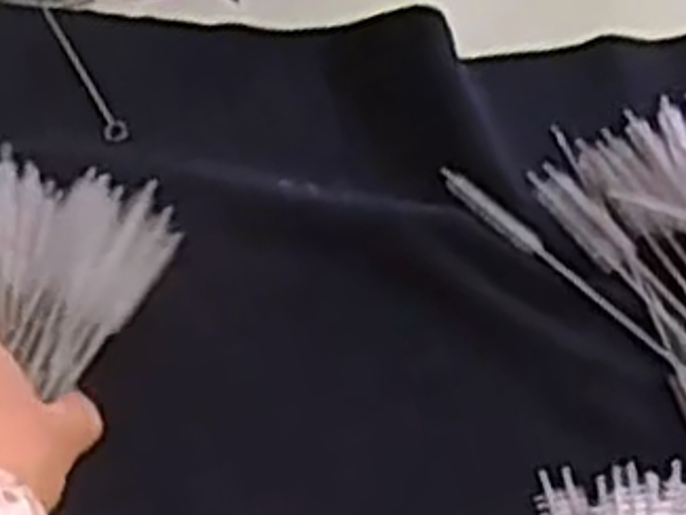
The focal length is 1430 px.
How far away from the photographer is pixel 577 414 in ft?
1.781

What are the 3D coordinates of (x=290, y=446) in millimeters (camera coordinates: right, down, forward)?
(-20, 72, 544)

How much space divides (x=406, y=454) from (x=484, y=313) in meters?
0.068

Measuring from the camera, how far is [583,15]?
70.0 cm

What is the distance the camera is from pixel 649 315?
0.567 meters

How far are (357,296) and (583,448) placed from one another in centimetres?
10.8

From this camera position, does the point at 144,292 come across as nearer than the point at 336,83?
Yes

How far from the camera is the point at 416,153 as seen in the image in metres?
0.621

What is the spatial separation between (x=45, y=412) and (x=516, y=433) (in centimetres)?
17.5

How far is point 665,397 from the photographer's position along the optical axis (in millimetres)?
545

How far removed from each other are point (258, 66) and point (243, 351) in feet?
0.519

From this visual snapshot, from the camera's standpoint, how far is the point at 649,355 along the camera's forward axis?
555mm

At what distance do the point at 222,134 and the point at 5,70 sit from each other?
4.65 inches

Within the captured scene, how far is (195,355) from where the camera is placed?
56.5 centimetres

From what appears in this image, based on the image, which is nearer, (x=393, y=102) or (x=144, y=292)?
(x=144, y=292)

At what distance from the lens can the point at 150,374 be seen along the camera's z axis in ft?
1.834

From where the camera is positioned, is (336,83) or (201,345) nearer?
(201,345)

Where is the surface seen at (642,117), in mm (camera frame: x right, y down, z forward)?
(126, -59, 614)

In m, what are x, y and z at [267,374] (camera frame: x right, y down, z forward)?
(-0.030, 0.046, 0.561)

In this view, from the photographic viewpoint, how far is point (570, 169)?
1.994ft

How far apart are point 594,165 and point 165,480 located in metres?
0.221
